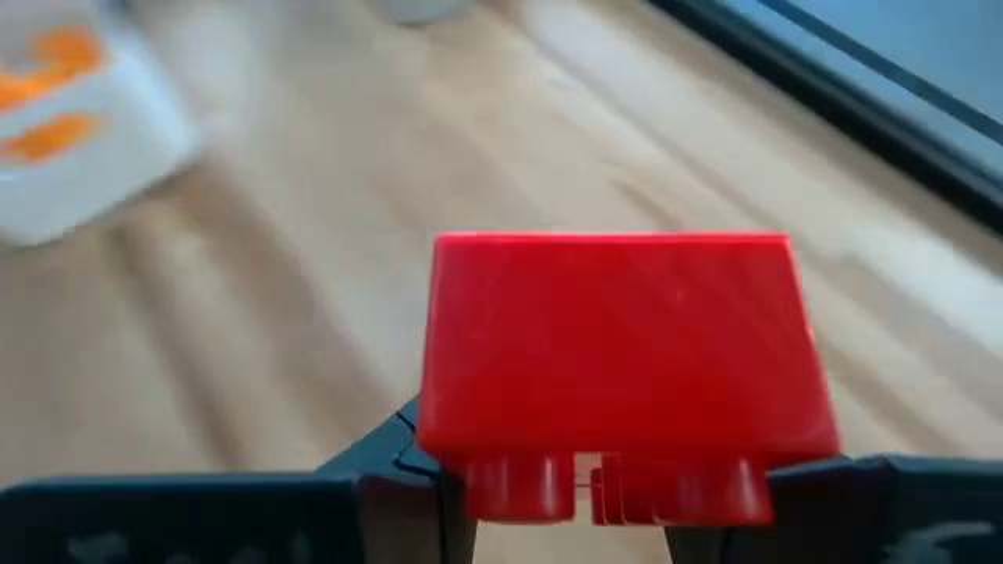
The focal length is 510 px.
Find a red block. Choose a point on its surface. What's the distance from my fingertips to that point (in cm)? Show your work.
Where the fingertips would meet: pixel (560, 370), depth ~ 10.9 cm
Red block: pixel (618, 345), depth ~ 5.9 cm
Ahead = object depth - fingertip depth = 5.9 - 10.9 = -5.0 cm
Right of the fingertips ~ 0.2 cm
Down from the fingertips ~ -1.1 cm
Distance = sqrt(ahead**2 + right**2 + down**2) = sqrt((-5.0)**2 + 0.2**2 + (-1.1)**2) = 5.1 cm
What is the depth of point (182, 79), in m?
0.374
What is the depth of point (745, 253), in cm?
6.4
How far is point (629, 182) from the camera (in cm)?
31.6
